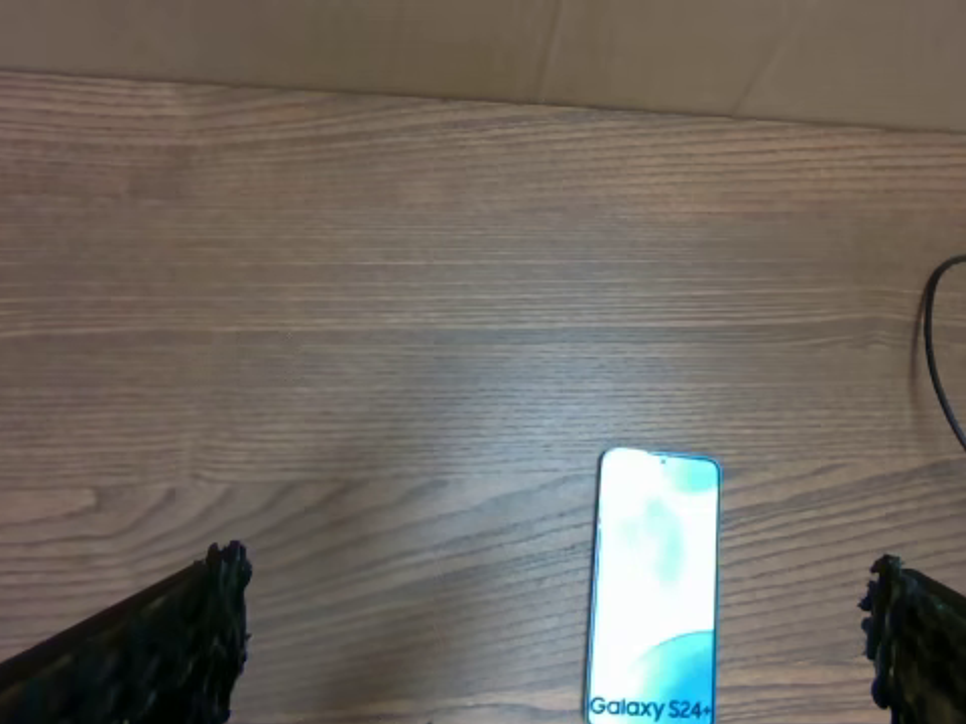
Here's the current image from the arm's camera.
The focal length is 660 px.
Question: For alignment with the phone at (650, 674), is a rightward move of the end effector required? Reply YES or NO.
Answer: YES

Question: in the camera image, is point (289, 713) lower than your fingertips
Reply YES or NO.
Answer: YES

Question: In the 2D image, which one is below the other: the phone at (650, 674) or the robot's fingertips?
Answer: the phone at (650, 674)

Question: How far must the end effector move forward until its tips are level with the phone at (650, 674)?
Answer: 18.7 centimeters

